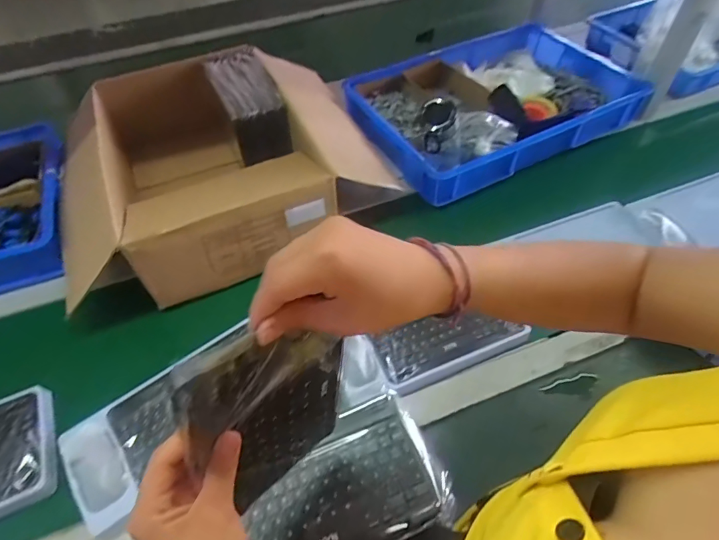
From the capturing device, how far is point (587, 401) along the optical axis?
671mm

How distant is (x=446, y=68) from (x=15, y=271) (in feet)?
3.38

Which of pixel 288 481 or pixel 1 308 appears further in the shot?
pixel 1 308

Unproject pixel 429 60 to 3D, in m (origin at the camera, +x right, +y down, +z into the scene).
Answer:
(0.181, -0.539, 1.145)

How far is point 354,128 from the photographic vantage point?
3.302 feet

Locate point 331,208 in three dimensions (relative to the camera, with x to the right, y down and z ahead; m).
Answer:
(-0.049, -0.109, 0.787)

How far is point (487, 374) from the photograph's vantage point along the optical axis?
0.69m

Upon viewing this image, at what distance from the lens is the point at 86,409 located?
2.715 ft

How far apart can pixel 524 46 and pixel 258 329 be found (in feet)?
4.12

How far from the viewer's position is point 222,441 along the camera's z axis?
0.30 metres

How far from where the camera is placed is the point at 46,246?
0.81 metres

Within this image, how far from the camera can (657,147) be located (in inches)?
48.65

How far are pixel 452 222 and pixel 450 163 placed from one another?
0.484 ft

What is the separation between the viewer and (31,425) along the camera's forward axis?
66.3 cm

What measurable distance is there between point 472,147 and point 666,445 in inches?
32.14

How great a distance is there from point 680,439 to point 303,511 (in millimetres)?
418

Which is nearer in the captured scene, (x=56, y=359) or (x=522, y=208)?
(x=56, y=359)

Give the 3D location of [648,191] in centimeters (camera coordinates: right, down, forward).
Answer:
(88.3, -24.1, 135.8)

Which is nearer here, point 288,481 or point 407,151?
point 288,481

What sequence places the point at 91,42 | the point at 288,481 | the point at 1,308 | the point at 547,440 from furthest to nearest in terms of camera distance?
1. the point at 91,42
2. the point at 1,308
3. the point at 547,440
4. the point at 288,481

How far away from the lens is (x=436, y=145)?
2.603ft

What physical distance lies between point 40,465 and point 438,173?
0.82 meters

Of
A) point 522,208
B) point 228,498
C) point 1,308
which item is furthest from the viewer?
point 522,208
